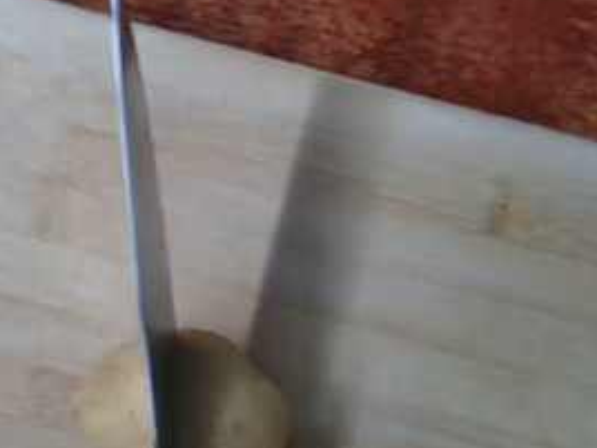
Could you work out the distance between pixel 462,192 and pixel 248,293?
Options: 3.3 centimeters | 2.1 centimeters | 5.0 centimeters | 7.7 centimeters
7.7 centimeters
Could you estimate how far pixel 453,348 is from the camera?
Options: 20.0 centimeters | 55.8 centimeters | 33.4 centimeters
33.4 centimeters
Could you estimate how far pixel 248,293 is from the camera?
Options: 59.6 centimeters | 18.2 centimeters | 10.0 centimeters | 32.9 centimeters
32.9 centimeters
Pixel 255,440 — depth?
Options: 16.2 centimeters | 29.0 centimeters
29.0 centimeters
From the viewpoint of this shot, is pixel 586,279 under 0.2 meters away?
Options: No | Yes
No
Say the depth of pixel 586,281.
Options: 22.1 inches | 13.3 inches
13.3 inches
